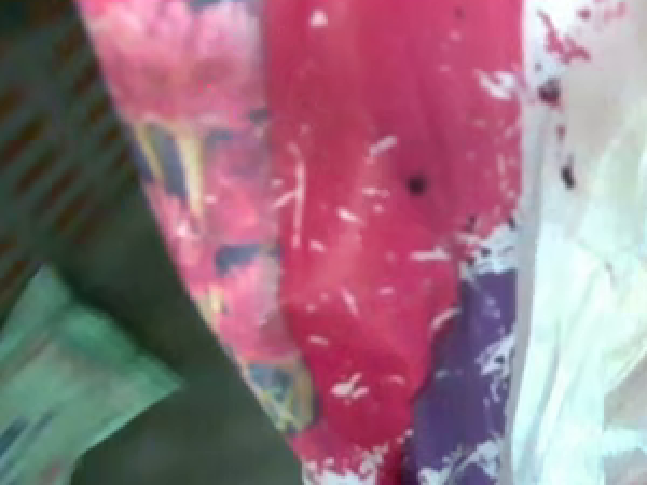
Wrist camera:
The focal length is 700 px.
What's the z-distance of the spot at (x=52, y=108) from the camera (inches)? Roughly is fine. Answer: 10
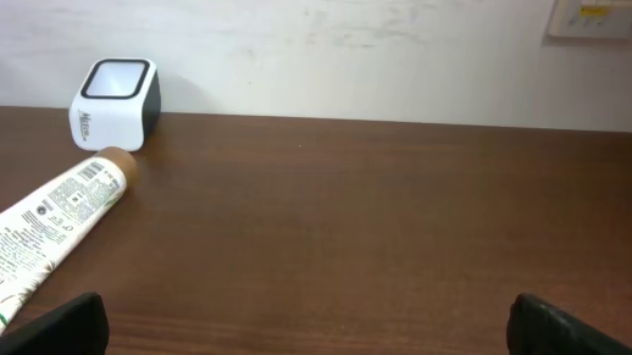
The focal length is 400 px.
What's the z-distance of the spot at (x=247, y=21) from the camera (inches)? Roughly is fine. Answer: 22
